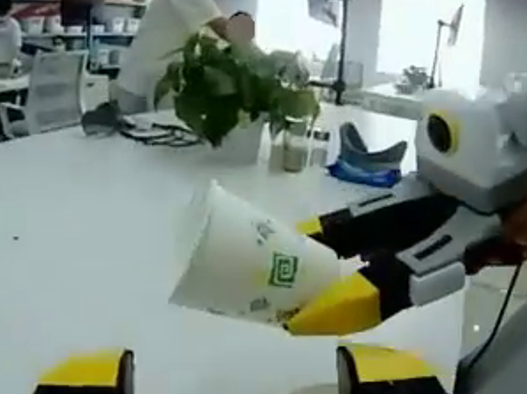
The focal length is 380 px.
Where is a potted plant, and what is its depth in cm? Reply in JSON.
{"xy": [230, 92], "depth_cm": 79.5}
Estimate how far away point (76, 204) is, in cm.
65.0
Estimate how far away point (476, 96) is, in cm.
17.8
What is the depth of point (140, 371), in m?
0.31
